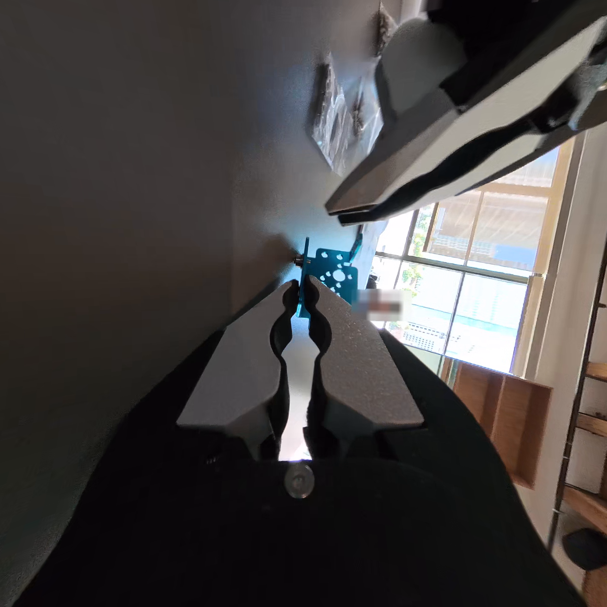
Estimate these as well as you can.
How much further away from here is the small silver screw at (298, 259) than the surface at (140, 448)? A rough figure will do. Answer: 0.09 metres.
how far away is the surface at (280, 156) from the camera in this shot
A rough figure will do. Answer: 0.11 metres.
How much farther away does the blue perforated metal bracket at (331, 272) sit than the surface at (305, 50)? A rough figure will do. Answer: 0.05 metres.
Which is further off, the surface at (57, 479) or the surface at (554, 413)? Answer: The surface at (554, 413).
What's the depth of the surface at (258, 529) in this frame? A rough figure will do. Answer: 0.04 metres.
How far from the camera would you say the surface at (146, 513) is? A rough figure will do. Answer: 0.05 metres.
